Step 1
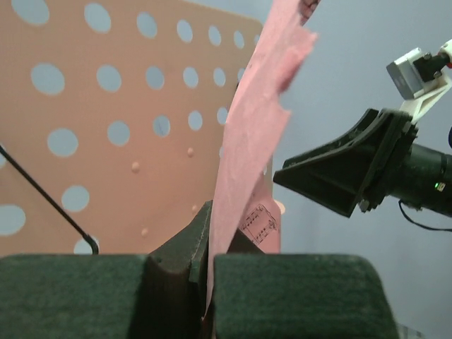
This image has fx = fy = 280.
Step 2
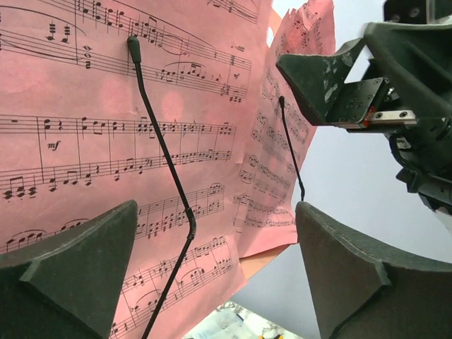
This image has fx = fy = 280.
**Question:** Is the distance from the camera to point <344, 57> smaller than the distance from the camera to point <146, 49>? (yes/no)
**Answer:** No.

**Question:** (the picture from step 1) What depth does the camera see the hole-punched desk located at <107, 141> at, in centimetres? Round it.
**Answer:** Somewhere near 22 centimetres.

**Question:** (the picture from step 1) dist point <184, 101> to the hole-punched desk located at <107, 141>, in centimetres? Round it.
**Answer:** Roughly 9 centimetres in a straight line.

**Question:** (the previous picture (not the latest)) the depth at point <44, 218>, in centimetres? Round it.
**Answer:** That's 19 centimetres.

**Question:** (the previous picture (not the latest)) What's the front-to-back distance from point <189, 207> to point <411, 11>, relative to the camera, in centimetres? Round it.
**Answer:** 22 centimetres farther.

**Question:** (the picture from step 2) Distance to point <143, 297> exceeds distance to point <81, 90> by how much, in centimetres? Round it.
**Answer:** 5 centimetres behind.

